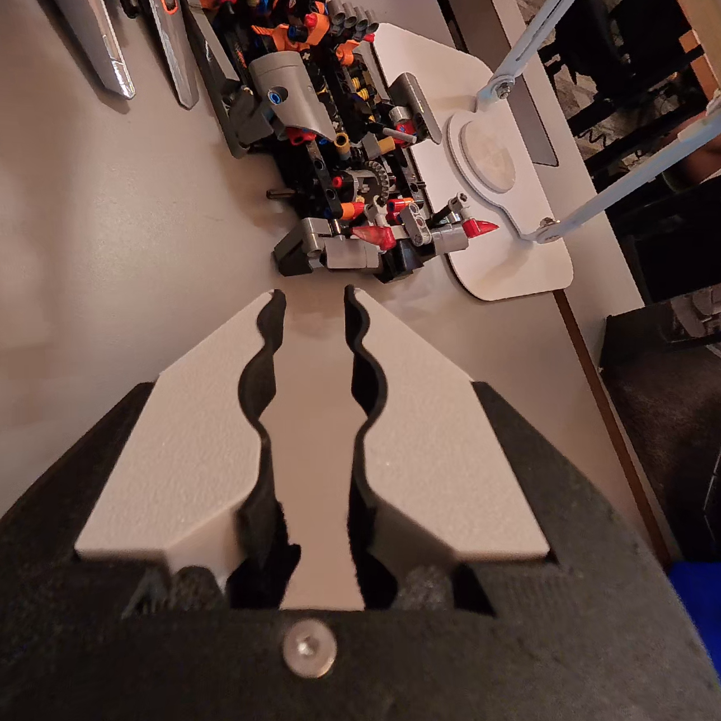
Would pixel (323, 27) be farther from the viewpoint than pixel (119, 551)? Write 1 for yes and 0 for no.
Answer: 1
For this image, determine the depth of pixel (528, 20). Use cm.
Answer: 247.2
Give me the direct distance from pixel (25, 279) to pixel (119, 551). Use cm.
Answer: 13.4
Verify: pixel (510, 103) has smaller depth from the camera than pixel (710, 95). Write 1 for yes and 0 for no.
Answer: 1
